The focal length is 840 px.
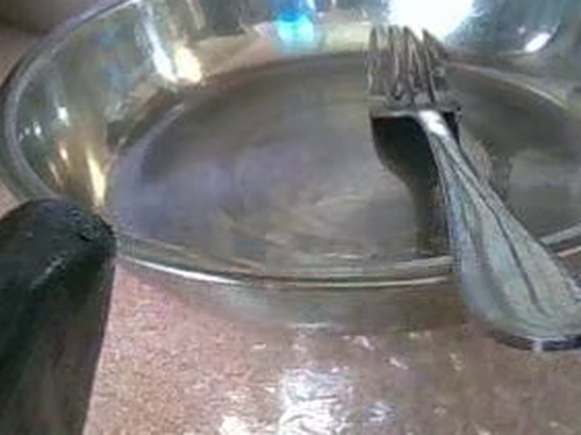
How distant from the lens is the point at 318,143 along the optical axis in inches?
8.87

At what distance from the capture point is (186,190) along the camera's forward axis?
20.8 centimetres

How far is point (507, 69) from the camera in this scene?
0.790ft

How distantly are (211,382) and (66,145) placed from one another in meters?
0.07

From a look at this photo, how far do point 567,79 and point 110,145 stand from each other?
0.412 ft

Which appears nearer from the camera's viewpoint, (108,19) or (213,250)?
(213,250)

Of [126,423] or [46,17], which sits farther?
[46,17]

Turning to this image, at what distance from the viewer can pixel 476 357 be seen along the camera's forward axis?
161mm

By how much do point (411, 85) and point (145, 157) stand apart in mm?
77

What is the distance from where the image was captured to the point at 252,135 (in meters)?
0.23

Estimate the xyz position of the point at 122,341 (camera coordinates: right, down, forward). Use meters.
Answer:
(-0.035, 0.026, 0.174)

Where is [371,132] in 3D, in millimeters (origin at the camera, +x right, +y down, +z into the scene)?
(22, -23, 226)

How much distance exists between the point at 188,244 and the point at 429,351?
0.06 meters

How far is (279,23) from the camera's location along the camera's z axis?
25.3 cm

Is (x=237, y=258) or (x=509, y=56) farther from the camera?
(x=509, y=56)

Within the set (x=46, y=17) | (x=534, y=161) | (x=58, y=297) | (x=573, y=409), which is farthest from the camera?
(x=46, y=17)

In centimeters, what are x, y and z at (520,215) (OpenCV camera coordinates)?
(5.3, 0.0, 19.4)

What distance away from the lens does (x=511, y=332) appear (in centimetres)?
10.6

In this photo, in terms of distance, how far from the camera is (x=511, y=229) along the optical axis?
12.4 centimetres

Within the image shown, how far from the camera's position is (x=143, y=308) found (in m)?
0.18

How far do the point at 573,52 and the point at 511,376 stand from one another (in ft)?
0.36

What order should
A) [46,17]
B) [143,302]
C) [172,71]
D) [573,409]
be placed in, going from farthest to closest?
[46,17] > [172,71] > [143,302] > [573,409]

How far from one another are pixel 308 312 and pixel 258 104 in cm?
11.0
